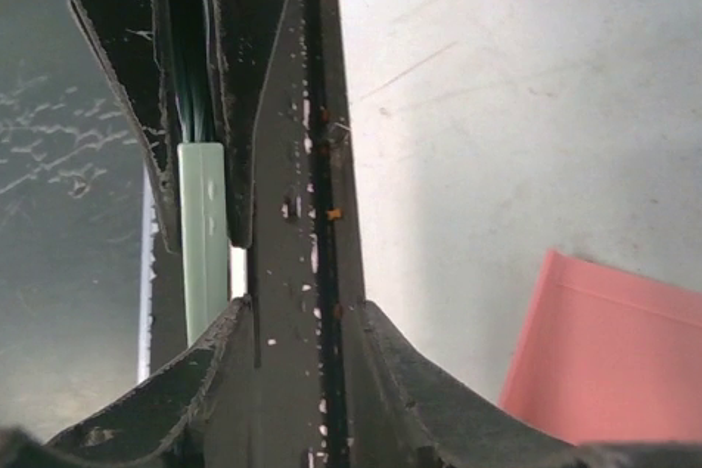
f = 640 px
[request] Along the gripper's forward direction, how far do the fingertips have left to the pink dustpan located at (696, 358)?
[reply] 0.062 meters
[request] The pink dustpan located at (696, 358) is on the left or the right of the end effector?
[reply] Right
